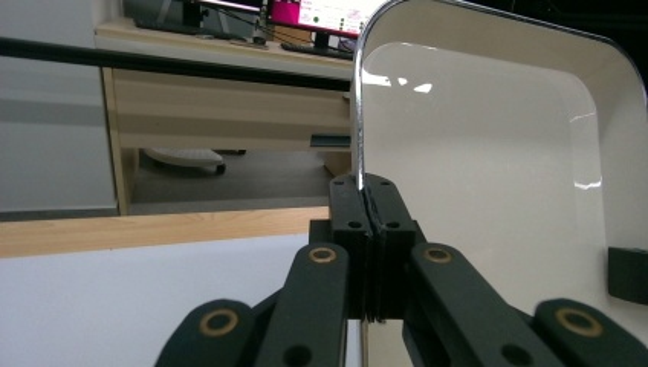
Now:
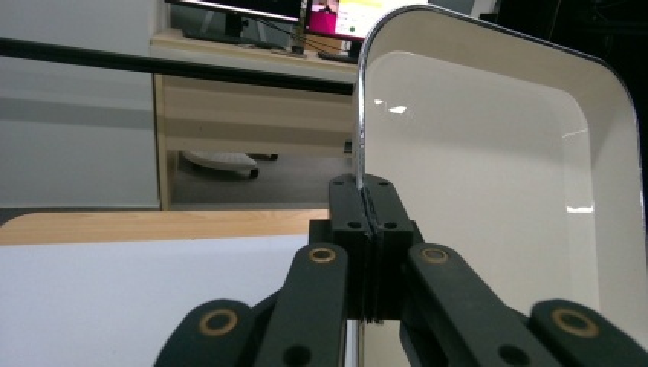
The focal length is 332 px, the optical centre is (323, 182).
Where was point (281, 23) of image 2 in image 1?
[241, 13]
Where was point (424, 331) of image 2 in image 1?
on the gripper
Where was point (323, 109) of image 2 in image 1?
[287, 102]
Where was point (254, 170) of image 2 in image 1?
[221, 166]
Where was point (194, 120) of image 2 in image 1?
[150, 115]
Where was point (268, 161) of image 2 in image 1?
[235, 156]
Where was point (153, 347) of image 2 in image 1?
out of view
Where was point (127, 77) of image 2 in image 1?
[72, 70]
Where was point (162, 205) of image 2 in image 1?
[120, 206]
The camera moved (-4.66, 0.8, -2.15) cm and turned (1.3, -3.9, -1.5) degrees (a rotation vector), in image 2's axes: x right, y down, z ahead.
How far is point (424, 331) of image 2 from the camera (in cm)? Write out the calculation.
Same point in image 1: it moves with the camera, so can't triangulate
Estimated depth ≈ 7.0 cm
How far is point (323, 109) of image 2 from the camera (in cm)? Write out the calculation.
Same point in image 1: (287, 102)
Lens distortion: small
Without the rotation = (287, 102) rotated by (-1.3, 3.9, 1.5) degrees = (312, 110)
Disparity in x = 312 − 323 = -11 px
Pixels from centre = 312 − 323 = -11 px
Depth = (focal length × move right − pixels from centre × move ahead) / disparity = (332 × (-4.66) − (-11) × (-2.15)) / (-11) = (-1547.12 − 23.65) / (-11) = -1570.77 / (-11) = 142.8 cm
